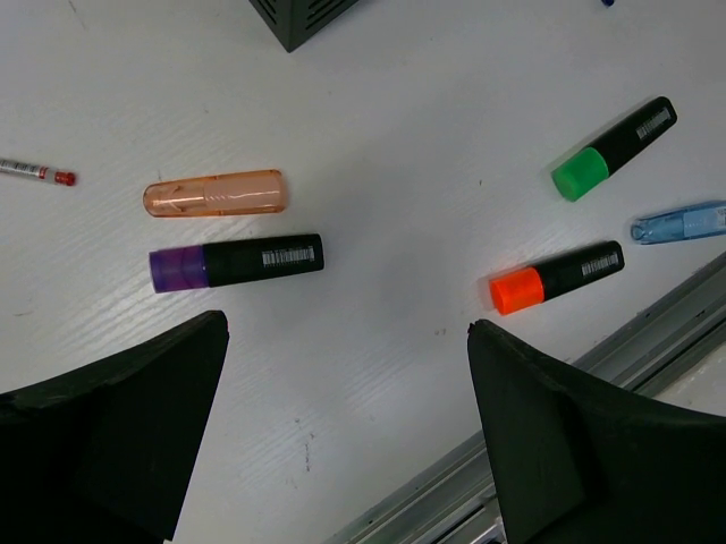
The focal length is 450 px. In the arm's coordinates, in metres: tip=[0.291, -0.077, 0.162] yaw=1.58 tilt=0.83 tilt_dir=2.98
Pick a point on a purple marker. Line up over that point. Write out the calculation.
Purple marker: at (225, 263)
Spot straight below the gripper: (313, 286)
Gap right in the picture: about -0.055 m
Gap up in the picture: about 0.017 m
Picture right, in the arm's axes = (cos(yaw), sin(yaw)) = (cos(1.58), sin(1.58)) = (-0.009, 1.000)
Picture up, in the arm's axes = (-sin(yaw), cos(yaw)) = (-1.000, -0.009)
Move = gap right * picture right + gap up * picture up = -0.055 * (-0.009, 1.000) + 0.017 * (-1.000, -0.009) = (-0.017, -0.055) m
Goal = tip + move = (0.291, -0.077) + (-0.017, -0.055) = (0.274, -0.132) m
Distance to move = sqrt((-0.017)^2 + (-0.055)^2) = 0.058 m
Lined up before the move (within 0.02 m)? 0.058 >= 0.02, so no
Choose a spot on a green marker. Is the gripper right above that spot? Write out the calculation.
Green marker: at (610, 152)
Spot straight below the gripper: (313, 286)
Gap right in the picture: about 0.207 m
Gap up in the picture: about 0.094 m
Picture right, in the arm's axes = (cos(yaw), sin(yaw)) = (cos(1.58), sin(1.58)) = (-0.009, 1.000)
Picture up, in the arm's axes = (-sin(yaw), cos(yaw)) = (-1.000, -0.009)
Move = gap right * picture right + gap up * picture up = 0.207 * (-0.009, 1.000) + 0.094 * (-1.000, -0.009) = (-0.096, 0.206) m
Goal = tip + move = (0.291, -0.077) + (-0.096, 0.206) = (0.195, 0.129) m
Distance to move = sqrt((-0.096)^2 + 0.206^2) = 0.227 m
Lined up (within 0.02 m)? 0.227 >= 0.02, so no
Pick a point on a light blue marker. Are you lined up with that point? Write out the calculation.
Light blue marker: at (697, 221)
Spot straight below the gripper: (313, 286)
Gap right in the picture: about 0.289 m
Gap up in the picture: about 0.047 m
Picture right, in the arm's axes = (cos(yaw), sin(yaw)) = (cos(1.58), sin(1.58)) = (-0.009, 1.000)
Picture up, in the arm's axes = (-sin(yaw), cos(yaw)) = (-1.000, -0.009)
Move = gap right * picture right + gap up * picture up = 0.289 * (-0.009, 1.000) + 0.047 * (-1.000, -0.009) = (-0.050, 0.289) m
Goal = tip + move = (0.291, -0.077) + (-0.050, 0.289) = (0.241, 0.212) m
Distance to move = sqrt((-0.050)^2 + 0.289^2) = 0.293 m
Lined up (within 0.02 m)? 0.293 >= 0.02, so no
